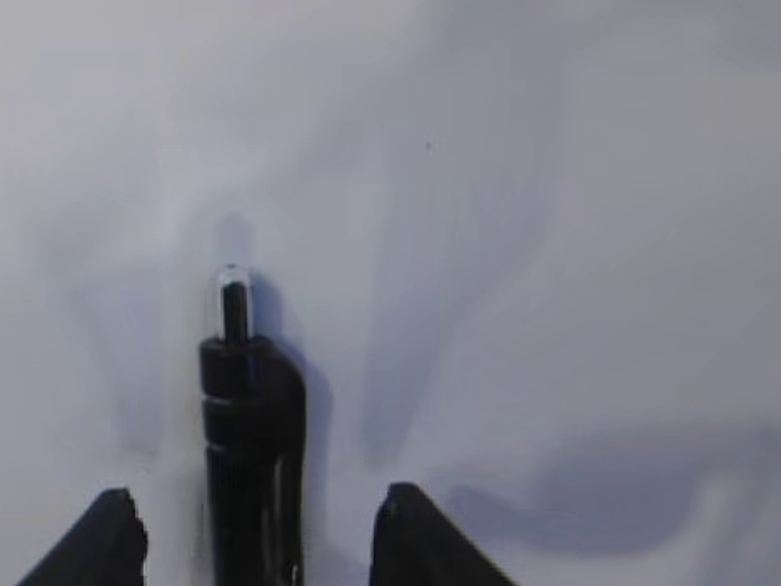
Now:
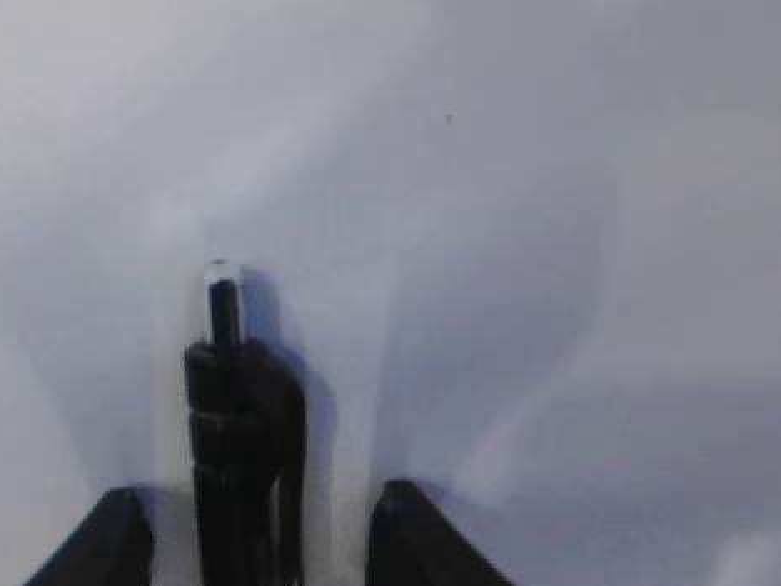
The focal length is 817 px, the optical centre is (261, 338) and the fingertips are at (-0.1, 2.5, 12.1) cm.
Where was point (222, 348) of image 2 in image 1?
[233, 342]
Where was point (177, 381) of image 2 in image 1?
[190, 370]
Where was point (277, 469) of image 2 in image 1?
[280, 451]
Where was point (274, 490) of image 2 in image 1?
[277, 469]
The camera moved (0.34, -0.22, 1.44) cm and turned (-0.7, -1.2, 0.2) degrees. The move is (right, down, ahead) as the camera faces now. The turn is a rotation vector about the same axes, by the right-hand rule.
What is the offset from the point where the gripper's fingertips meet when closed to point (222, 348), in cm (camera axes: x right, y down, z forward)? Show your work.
Match in image 1: (233, 342)
Lens distortion: small
Without the rotation = (233, 342) rotated by (0.7, 1.2, -0.2) degrees = (250, 332)
Shift in x = 250 - 222 = 28 px
Pixels from centre = 250 - 261 = -11 px
Depth = (focal length × move right - pixels from centre × move ahead) / shift = (817 × 0.34 - (-11) × 1.44) / 28 = (277.78 - (-15.84)) / 28 = 293.62 / 28 = 10.5 cm
Right of the camera = (x - centre x) × depth / focal length = (222 - 261) × 10.5 / 817 = -0.5 cm
Down from the camera = (y - centre y) × depth / focal length = (348 - 338) × 10.5 / 817 = 0.1 cm
From the fingertips = (right, down, depth) - fingertips = (-0.5, 0.1, 10.5) - (-0.1, 2.5, 12.1) = (-0.4, -2.4, -1.6) cm
Would the fingertips close on that exact spot? no
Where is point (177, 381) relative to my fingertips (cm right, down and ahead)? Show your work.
Match in image 1: (190, 370)
Lens distortion: small
Without the rotation = (190, 370) rotated by (0.7, 1.2, -0.2) degrees = (207, 360)
Shift in x = 207 - 177 = 30 px
Pixels from centre = 207 - 261 = -54 px
Depth = (focal length × move right - pixels from centre × move ahead) / shift = (817 × 0.34 - (-54) × 1.44) / 30 = (277.78 - (-77.76)) / 30 = 355.54 / 30 = 11.9 cm
Right of the camera = (x - centre x) × depth / focal length = (177 - 261) × 11.9 / 817 = -1.2 cm
Down from the camera = (y - centre y) × depth / focal length = (381 - 338) × 11.9 / 817 = 0.6 cm
From the fingertips = (right, down, depth) - fingertips = (-1.2, 0.6, 11.9) - (-0.1, 2.5, 12.1) = (-1.1, -1.9, -0.2) cm
Would the fingertips close on that exact spot? no
